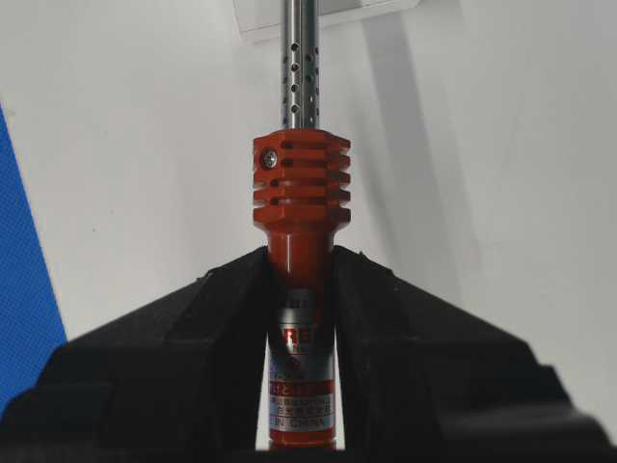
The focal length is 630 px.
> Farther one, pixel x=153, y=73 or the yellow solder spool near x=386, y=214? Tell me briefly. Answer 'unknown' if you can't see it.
unknown
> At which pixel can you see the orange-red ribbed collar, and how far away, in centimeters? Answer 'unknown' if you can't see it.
x=301, y=177, 14.4 cm
